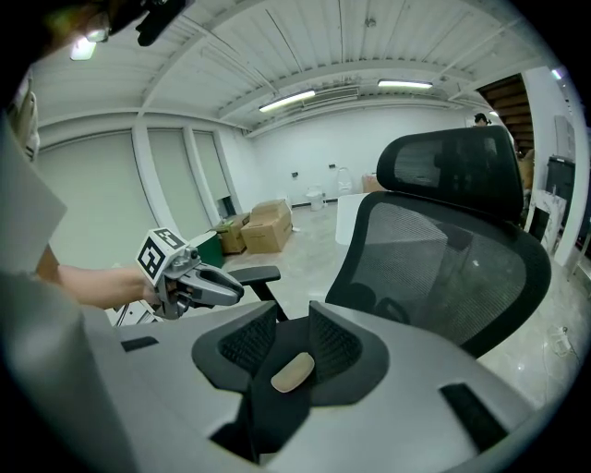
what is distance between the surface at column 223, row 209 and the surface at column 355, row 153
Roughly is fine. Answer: about 376 centimetres
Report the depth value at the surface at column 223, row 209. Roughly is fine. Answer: about 323 centimetres
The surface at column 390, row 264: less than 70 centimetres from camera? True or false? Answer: true
